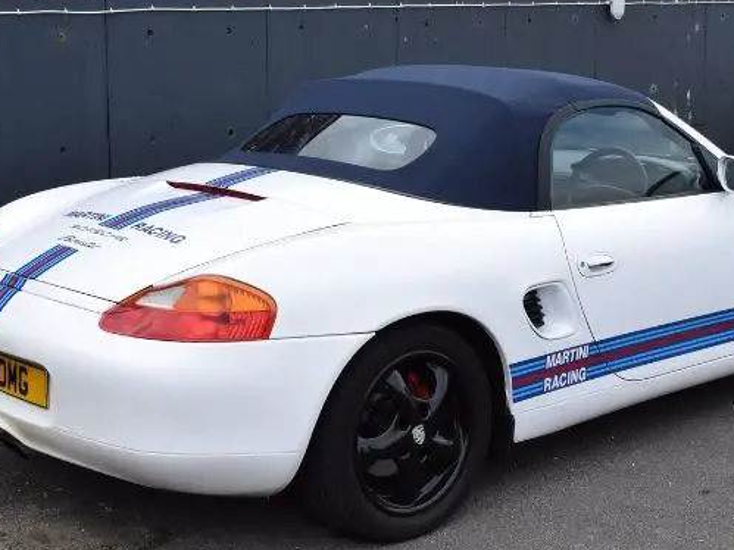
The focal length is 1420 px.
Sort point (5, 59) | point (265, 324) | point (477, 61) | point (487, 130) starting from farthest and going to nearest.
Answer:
point (477, 61)
point (5, 59)
point (487, 130)
point (265, 324)

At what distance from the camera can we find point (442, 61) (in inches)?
360

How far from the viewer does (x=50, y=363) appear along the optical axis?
407 cm

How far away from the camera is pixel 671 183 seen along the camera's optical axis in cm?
536

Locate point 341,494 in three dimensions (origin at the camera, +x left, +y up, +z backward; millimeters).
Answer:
(74, -648, -4187)

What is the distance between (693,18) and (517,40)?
86.2 inches

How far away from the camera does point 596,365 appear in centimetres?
487

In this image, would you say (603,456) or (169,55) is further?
(169,55)

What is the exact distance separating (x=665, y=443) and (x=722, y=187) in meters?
1.01

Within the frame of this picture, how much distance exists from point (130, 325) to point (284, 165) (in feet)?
4.18

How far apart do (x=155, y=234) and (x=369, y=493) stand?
1.03 meters

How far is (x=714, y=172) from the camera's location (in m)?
5.48

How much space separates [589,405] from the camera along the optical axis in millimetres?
4896

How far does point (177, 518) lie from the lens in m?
4.58

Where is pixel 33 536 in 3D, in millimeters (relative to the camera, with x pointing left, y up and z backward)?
(1036, -810, -4422)

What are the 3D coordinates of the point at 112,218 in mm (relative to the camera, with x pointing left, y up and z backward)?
(829, 184, -4651)

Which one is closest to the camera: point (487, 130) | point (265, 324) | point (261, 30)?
point (265, 324)

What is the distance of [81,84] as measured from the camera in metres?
6.97

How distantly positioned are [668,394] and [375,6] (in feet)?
12.4

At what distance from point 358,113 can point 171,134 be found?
2.46 m

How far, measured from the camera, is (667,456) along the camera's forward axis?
5.26 metres

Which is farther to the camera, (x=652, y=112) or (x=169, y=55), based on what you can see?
(x=169, y=55)

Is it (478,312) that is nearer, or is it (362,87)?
(478,312)
